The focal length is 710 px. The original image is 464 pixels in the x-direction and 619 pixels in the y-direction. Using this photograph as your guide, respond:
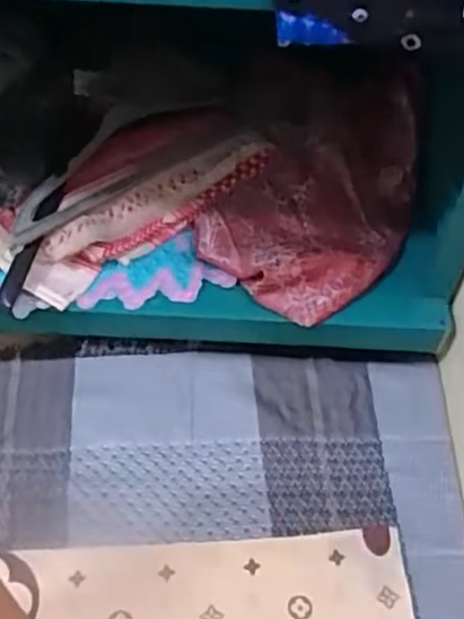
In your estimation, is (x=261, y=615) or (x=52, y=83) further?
(x=52, y=83)

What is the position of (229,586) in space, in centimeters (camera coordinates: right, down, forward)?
(-0.2, 24.9, 67.4)

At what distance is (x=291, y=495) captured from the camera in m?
0.729

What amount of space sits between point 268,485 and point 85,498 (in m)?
0.181

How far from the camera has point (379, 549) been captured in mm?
691

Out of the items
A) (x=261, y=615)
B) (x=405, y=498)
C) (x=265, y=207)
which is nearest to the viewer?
(x=261, y=615)

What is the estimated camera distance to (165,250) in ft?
2.560

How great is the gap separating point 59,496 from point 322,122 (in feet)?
1.593

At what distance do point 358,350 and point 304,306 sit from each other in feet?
0.345

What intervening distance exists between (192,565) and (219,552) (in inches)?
1.07

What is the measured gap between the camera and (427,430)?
0.773 m

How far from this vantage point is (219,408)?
2.580ft

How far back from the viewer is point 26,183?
752 mm

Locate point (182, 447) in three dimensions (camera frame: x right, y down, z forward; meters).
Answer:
(-0.051, 0.141, 0.755)

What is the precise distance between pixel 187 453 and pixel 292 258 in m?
0.228

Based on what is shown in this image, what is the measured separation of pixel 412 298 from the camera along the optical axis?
2.535 ft

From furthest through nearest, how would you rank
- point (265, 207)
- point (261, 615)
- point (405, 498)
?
1. point (265, 207)
2. point (405, 498)
3. point (261, 615)

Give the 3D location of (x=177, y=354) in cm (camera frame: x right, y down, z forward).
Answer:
(-6.2, 4.9, 82.2)

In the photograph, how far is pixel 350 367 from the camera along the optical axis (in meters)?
0.807

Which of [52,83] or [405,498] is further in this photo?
[52,83]

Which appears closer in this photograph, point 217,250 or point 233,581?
point 233,581

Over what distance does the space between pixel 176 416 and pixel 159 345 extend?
8.8 centimetres

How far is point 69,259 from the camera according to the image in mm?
763
